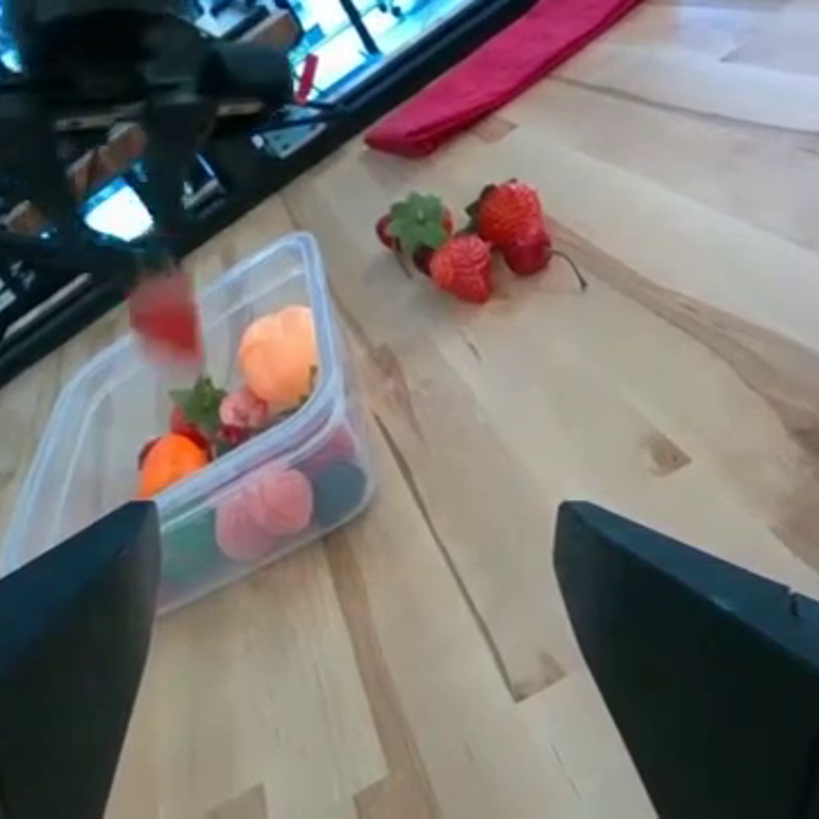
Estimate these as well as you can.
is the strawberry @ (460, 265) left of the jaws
no
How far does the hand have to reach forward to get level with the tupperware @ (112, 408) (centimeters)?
32
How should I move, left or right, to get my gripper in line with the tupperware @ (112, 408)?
left
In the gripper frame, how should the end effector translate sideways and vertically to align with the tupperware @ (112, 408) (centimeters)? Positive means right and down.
(-13, 10)
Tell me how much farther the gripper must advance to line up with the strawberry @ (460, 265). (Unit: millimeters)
272
